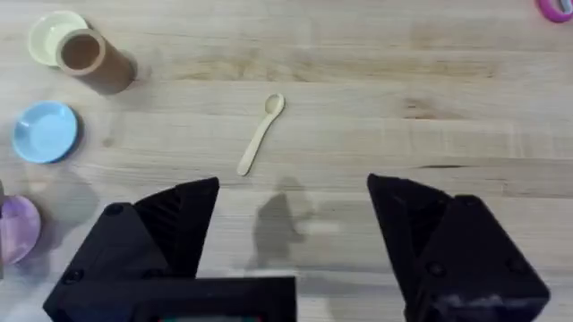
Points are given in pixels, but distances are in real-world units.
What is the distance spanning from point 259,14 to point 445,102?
0.262m

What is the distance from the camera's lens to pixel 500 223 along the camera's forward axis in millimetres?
367

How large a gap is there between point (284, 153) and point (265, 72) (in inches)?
4.23

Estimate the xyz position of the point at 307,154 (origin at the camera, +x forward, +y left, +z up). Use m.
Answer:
(0.391, -0.020, 0.002)

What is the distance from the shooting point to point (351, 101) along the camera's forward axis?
0.402 m

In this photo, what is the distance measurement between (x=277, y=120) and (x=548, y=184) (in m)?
0.320

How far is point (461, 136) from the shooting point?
1.273 ft

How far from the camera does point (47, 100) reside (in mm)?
406

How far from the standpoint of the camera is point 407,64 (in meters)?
0.409

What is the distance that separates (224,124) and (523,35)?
39.1cm

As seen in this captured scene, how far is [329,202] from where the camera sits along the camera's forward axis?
379mm

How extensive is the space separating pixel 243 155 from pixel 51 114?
24.9 cm

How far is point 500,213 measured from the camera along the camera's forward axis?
36.9 centimetres

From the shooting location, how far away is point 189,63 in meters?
0.421

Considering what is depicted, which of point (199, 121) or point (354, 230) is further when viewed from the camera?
point (199, 121)

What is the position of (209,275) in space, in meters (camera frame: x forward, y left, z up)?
(0.369, 0.091, -0.135)

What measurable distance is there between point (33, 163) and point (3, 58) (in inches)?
6.13

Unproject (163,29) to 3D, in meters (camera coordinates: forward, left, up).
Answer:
(0.433, 0.168, 0.169)

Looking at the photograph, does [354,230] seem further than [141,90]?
No

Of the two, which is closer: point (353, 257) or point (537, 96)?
point (353, 257)

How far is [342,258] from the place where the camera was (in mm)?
366
